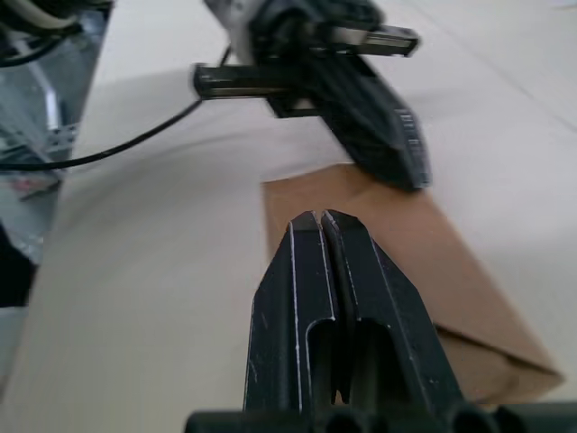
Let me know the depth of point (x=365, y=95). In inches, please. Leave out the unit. 5.9
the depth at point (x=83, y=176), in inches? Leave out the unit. 10.3
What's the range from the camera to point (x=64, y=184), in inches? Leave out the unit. 10.1
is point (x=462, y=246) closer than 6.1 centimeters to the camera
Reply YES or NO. NO.
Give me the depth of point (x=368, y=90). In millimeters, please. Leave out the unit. 151
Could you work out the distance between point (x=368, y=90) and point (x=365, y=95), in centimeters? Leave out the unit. 0.2
